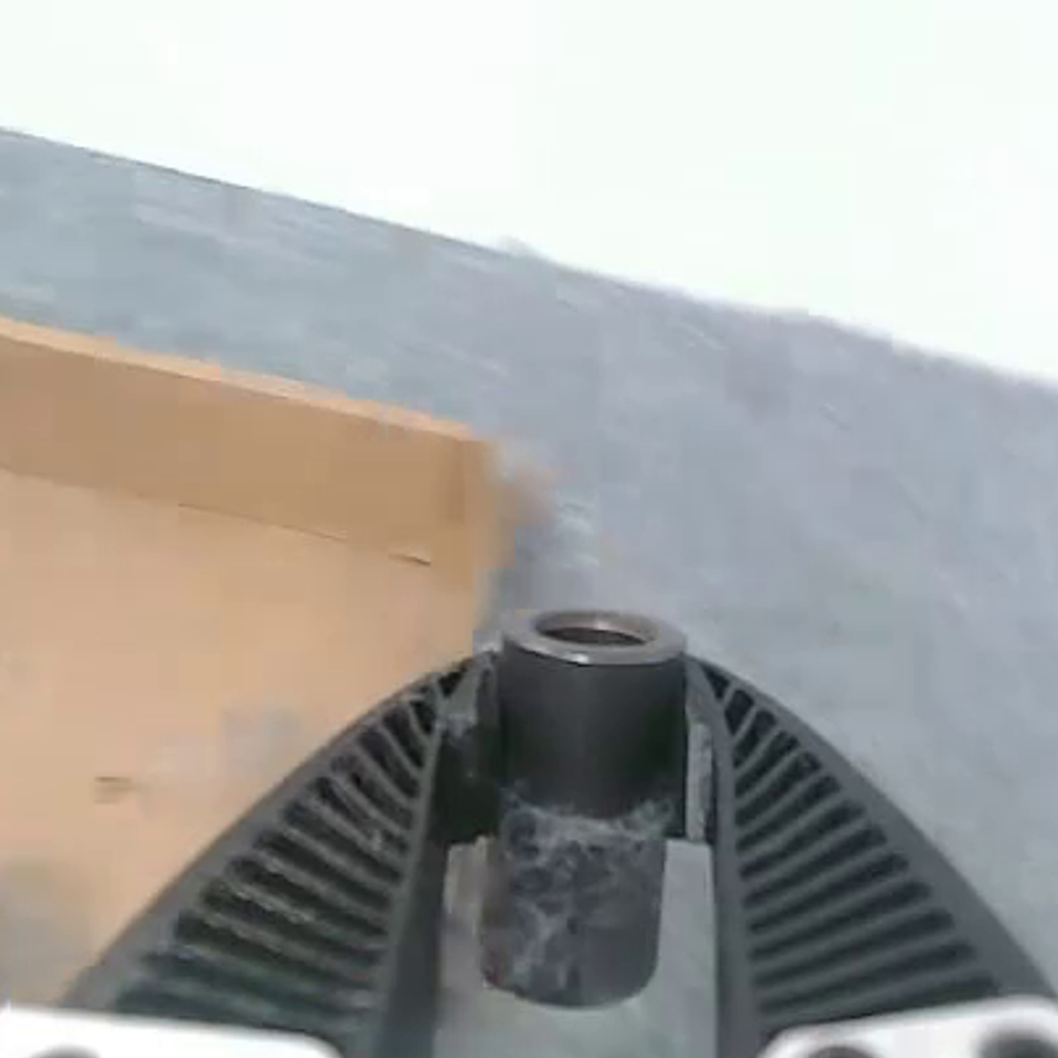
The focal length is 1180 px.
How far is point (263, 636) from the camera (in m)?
0.263
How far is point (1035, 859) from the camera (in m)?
0.274
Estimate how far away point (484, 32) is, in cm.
37.3
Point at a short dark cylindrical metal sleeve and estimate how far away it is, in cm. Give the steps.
Pixel: (592, 683)
Opposite edges: (500, 804), (676, 813)
Size in pixels = √((676 - 500)² + (813 - 804)²) = 176 px
True size ≈ 1.7 cm
Distance = focal length × true size / size in pixels = 1180 × 1.7 / 176 = 11.4 cm
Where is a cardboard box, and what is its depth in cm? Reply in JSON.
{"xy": [106, 578], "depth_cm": 26.5}
